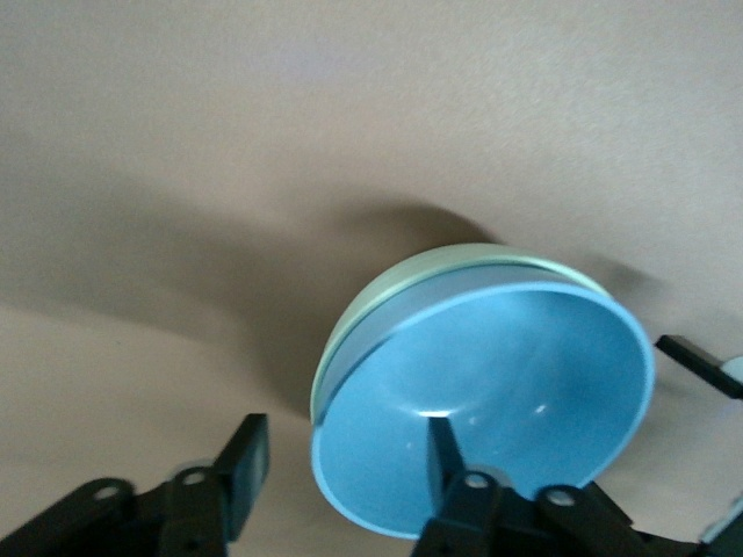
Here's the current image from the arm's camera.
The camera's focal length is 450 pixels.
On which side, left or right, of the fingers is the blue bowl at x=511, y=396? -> It's right for the blue bowl at x=511, y=396.
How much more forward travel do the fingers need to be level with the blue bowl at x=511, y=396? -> Close to 56 mm.
